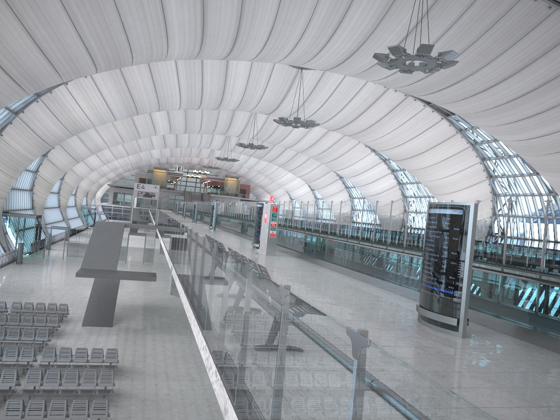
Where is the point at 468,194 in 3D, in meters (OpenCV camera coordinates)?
(20.39, -1.70, 52.80)

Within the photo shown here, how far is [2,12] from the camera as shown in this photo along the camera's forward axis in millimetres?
21942

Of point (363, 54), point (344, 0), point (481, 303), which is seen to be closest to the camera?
point (481, 303)

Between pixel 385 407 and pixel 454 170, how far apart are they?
53275 mm

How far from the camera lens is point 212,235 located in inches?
1033

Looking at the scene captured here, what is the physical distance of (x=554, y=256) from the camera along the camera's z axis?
28.2 ft

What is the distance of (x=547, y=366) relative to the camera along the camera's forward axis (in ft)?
18.6

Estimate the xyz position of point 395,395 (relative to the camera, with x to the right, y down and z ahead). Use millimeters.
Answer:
(345, 556, 1461)

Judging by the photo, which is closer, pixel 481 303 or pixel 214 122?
pixel 481 303

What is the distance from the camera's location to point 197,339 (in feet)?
20.0

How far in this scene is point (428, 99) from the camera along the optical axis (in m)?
37.7

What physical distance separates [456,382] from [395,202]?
9.87m

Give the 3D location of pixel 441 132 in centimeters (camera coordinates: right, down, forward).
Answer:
(1590, -767, 4805)

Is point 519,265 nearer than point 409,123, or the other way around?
point 519,265

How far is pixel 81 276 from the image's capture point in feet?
73.4

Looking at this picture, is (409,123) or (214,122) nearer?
(409,123)

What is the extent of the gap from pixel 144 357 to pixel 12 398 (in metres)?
5.88

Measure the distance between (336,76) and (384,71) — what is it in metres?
10.8

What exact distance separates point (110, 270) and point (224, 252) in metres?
21.1

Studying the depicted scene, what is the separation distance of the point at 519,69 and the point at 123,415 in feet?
95.2

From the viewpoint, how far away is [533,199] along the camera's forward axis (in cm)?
4665

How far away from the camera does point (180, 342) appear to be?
75.2 ft

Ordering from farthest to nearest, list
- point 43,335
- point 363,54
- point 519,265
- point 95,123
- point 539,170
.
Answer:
1. point 95,123
2. point 539,170
3. point 363,54
4. point 43,335
5. point 519,265
